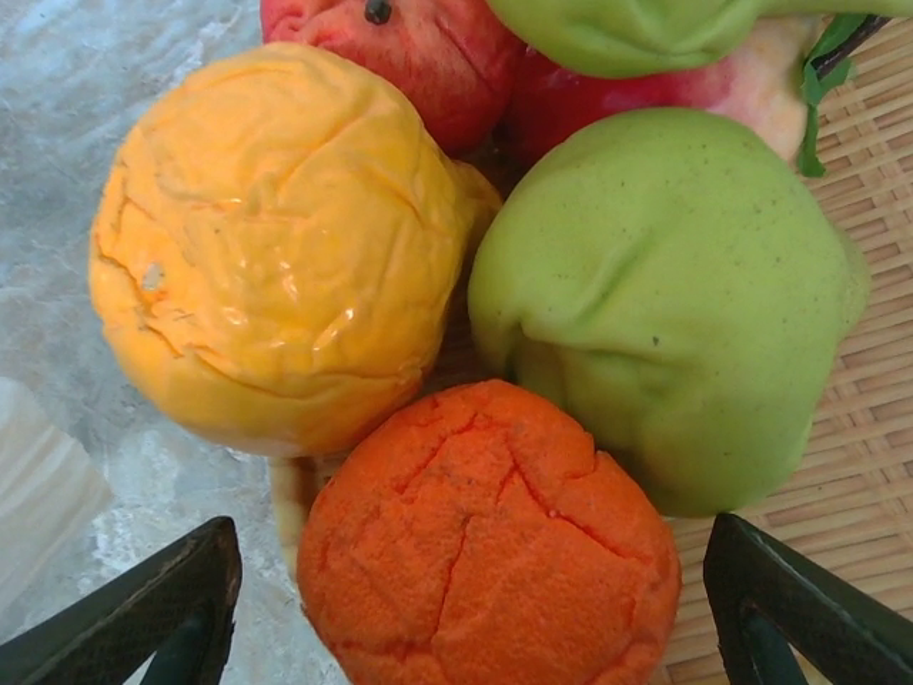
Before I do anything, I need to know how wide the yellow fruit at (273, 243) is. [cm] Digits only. 6.0
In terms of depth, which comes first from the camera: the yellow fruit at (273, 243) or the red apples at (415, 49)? yellow fruit
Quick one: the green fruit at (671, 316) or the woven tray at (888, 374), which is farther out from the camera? woven tray
